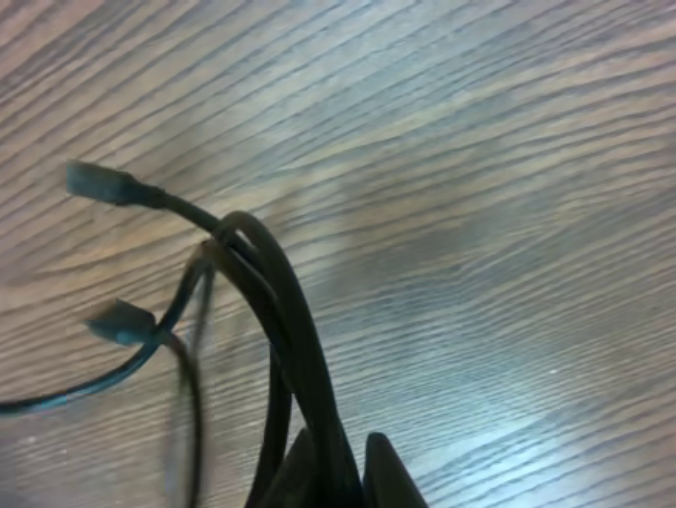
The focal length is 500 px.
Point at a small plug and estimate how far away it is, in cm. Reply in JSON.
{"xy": [104, 184], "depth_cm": 24.2}
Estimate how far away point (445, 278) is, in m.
0.243
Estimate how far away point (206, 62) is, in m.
0.226
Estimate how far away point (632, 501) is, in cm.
26.5
